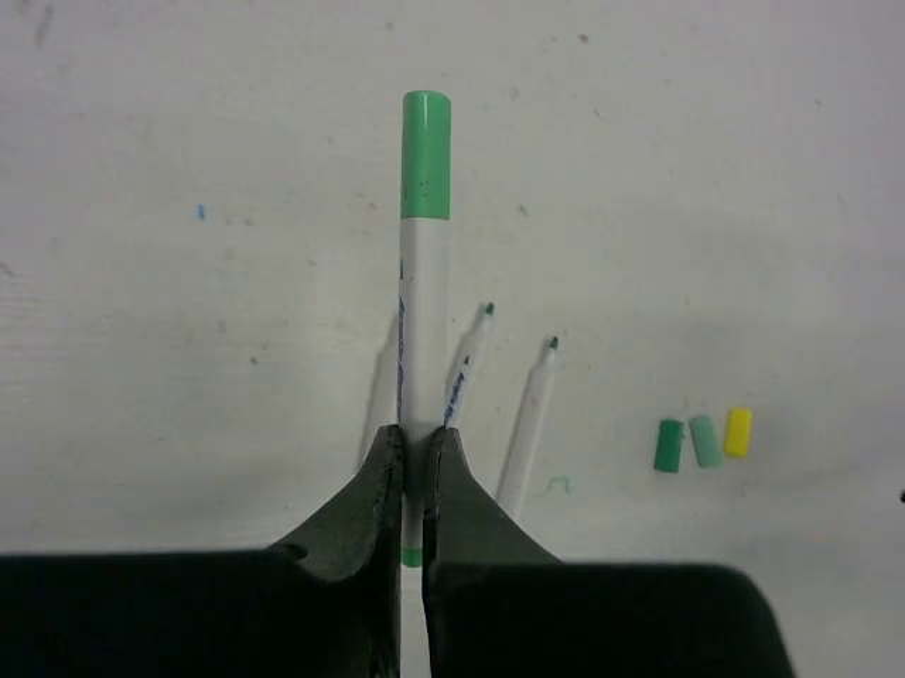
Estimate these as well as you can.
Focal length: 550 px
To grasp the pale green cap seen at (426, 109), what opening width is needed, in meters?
0.011 m
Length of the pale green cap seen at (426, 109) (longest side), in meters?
0.029 m
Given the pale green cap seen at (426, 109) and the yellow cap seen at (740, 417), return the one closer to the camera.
The pale green cap
